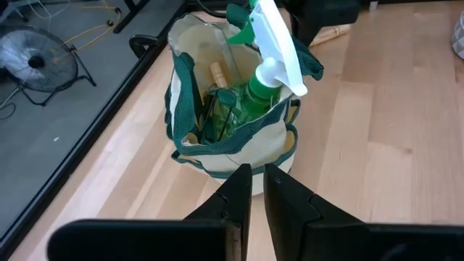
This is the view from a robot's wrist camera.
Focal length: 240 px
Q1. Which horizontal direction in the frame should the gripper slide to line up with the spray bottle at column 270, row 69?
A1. right

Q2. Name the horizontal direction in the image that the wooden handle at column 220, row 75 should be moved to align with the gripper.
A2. right

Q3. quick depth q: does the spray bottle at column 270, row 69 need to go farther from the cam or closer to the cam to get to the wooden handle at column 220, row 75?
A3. farther

